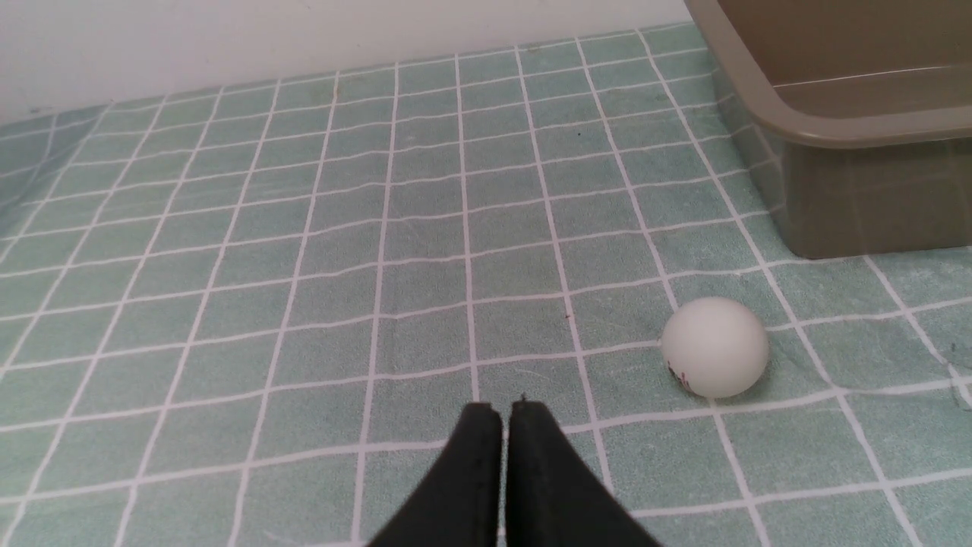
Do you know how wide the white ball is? Approximately 3.8 cm.
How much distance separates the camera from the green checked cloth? Depth: 40.0 cm.
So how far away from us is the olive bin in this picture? Approximately 25.0 cm.
